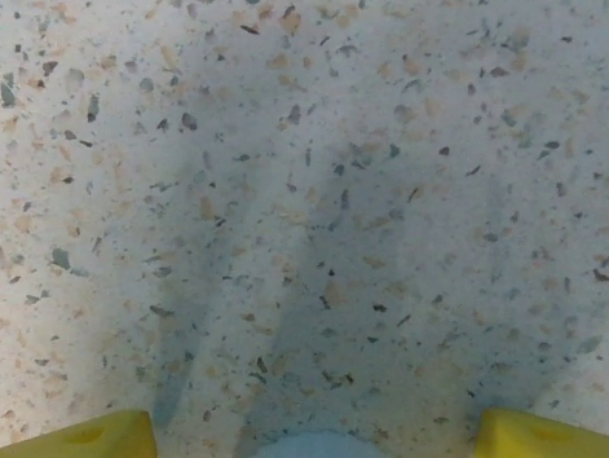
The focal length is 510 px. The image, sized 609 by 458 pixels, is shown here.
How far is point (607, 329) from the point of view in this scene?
0.090 meters

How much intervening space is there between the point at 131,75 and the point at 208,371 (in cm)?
5.6

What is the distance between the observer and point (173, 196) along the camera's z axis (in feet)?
0.304

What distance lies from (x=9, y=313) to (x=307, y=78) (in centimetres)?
7.1

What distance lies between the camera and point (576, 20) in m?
0.088

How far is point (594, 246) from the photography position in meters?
0.090

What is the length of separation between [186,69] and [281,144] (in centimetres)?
2.2

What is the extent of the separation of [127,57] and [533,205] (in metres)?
0.077

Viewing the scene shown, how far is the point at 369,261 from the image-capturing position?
92mm

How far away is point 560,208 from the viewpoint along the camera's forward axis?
90 millimetres

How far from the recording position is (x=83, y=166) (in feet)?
0.306

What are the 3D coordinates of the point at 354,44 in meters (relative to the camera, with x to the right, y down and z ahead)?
(0.009, -0.032, 0.090)

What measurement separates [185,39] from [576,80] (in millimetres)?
69

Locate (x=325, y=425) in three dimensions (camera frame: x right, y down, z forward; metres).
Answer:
(0.004, 0.037, 0.093)

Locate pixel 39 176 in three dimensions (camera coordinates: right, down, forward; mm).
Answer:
(-49, -10, 94)

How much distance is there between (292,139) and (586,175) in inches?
2.07

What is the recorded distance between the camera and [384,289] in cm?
9.2

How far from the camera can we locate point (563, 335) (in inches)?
3.57
